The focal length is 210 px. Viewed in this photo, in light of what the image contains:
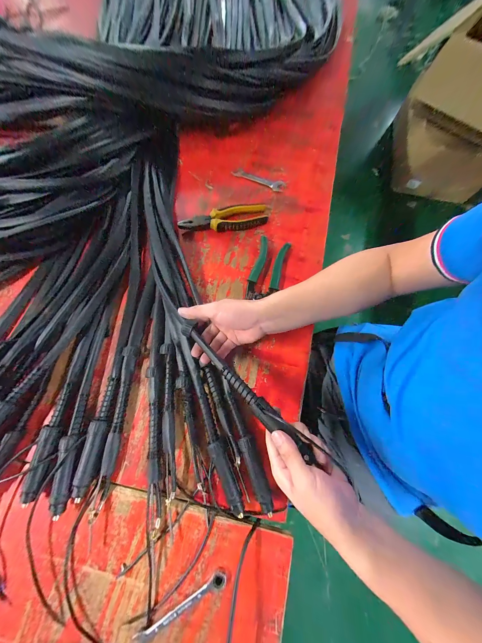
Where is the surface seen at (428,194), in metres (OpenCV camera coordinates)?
(1.254, -0.847, 1.429)

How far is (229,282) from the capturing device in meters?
0.461

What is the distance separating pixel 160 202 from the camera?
0.485 m

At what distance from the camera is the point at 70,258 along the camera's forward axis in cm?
45.2

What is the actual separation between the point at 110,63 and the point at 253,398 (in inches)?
28.27

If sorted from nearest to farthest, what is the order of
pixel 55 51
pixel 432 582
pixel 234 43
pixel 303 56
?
pixel 432 582 → pixel 55 51 → pixel 303 56 → pixel 234 43

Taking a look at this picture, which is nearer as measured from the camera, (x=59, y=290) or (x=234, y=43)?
(x=59, y=290)

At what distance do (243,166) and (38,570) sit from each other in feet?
2.863

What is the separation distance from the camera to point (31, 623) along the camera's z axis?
1.080 feet

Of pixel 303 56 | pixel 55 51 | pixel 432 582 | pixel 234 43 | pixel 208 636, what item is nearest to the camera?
pixel 432 582

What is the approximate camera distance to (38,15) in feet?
2.613

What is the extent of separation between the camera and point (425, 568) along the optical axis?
0.248 m

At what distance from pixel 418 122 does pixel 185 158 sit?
1.607 metres

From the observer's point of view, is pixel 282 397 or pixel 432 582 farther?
pixel 282 397

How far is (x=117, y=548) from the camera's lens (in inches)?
13.58

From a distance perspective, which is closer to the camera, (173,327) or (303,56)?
(173,327)

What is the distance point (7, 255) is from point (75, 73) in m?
0.409

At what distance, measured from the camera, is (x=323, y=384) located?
1.526 ft

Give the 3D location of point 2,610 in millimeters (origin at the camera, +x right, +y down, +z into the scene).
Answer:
(-376, 456, 337)

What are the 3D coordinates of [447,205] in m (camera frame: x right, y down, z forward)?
(1.421, -0.796, 1.466)

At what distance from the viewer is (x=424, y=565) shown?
0.252m

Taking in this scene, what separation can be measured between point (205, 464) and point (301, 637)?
5.592 ft

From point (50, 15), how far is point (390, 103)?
7.952 feet
